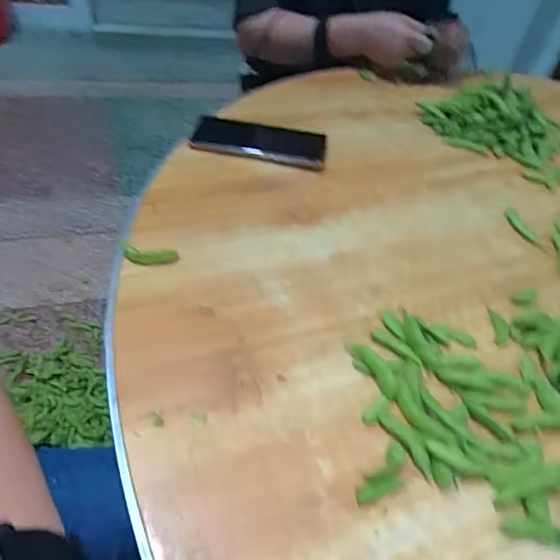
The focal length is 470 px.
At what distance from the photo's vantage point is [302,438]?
32.3cm

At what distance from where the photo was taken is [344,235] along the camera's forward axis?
0.480 meters

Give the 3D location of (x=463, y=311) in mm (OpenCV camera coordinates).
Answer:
(166, 28, 430)

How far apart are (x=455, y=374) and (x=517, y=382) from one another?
0.170 feet

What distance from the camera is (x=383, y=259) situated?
0.465m

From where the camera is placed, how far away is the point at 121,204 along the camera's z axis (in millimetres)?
1494

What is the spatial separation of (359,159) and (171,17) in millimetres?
1219

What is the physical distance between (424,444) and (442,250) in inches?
8.95

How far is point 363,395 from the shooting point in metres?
0.352

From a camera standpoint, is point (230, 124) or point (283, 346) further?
point (230, 124)

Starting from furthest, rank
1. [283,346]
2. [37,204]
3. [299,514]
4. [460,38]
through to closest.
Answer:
1. [37,204]
2. [460,38]
3. [283,346]
4. [299,514]

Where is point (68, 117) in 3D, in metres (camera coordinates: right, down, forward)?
(-0.697, -0.536, 1.516)

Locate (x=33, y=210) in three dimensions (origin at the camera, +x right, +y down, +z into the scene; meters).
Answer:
(-0.740, -0.209, 1.381)

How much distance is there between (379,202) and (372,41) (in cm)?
31.4

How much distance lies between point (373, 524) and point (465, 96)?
0.599 m

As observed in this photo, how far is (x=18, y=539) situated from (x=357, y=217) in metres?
0.405

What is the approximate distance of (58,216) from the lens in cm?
139.6

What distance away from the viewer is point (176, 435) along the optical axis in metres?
0.309

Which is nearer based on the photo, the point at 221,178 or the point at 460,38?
the point at 221,178

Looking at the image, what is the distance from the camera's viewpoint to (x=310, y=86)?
671 millimetres

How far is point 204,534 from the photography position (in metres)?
0.269

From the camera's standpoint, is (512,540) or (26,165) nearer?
(512,540)

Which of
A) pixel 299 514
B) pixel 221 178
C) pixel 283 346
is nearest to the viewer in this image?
pixel 299 514
